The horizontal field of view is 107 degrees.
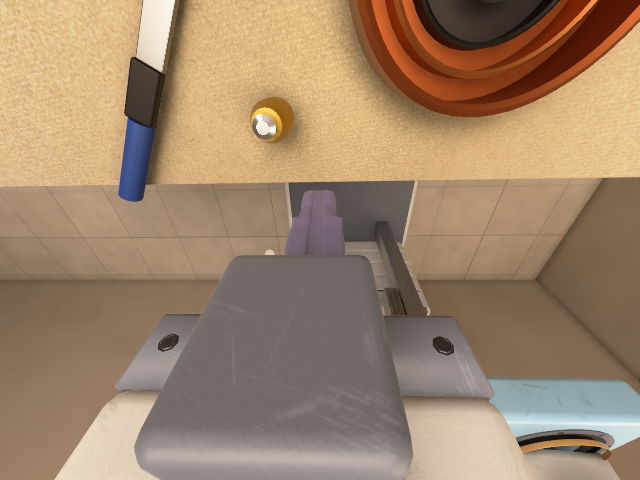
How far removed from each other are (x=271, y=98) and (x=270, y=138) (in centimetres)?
5.5

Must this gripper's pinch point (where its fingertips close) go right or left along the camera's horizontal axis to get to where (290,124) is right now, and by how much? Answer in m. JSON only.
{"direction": "left", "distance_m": 0.041}

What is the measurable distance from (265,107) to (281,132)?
3.5 cm

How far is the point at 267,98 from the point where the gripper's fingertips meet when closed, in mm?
235

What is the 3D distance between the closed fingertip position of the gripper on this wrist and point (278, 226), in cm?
122.2

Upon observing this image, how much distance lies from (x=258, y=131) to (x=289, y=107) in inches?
3.36

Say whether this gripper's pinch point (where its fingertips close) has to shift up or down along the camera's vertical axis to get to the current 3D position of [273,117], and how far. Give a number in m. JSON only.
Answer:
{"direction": "up", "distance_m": 0.127}

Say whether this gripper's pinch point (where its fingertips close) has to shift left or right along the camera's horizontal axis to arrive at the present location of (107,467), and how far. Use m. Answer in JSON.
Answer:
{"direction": "left", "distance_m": 0.035}

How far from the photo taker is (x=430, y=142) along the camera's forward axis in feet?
1.25

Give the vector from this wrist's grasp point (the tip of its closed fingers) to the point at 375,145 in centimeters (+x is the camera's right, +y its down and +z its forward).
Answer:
(9.1, -12.8, 22.1)

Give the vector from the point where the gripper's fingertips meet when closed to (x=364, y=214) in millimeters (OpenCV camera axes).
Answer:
(199, -87, 889)

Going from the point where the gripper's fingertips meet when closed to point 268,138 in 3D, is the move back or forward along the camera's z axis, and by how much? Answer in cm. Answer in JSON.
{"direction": "forward", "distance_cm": 13.6}

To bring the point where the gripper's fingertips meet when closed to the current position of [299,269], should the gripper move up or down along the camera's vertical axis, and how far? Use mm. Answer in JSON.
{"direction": "down", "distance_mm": 33}

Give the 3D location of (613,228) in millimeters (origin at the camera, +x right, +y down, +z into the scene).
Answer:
(1385, -54, 1113)

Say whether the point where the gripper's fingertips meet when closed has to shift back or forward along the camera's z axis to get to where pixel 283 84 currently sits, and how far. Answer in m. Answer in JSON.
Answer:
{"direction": "forward", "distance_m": 0.176}

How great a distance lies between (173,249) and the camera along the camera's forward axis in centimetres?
148.1

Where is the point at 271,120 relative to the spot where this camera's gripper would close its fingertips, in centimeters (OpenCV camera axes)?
(-5.9, -11.9, 12.3)

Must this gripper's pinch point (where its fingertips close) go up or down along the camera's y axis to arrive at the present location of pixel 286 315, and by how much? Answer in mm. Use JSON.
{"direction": "down", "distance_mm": 40}

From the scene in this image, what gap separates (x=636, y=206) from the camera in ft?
3.38

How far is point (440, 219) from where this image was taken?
4.292 feet
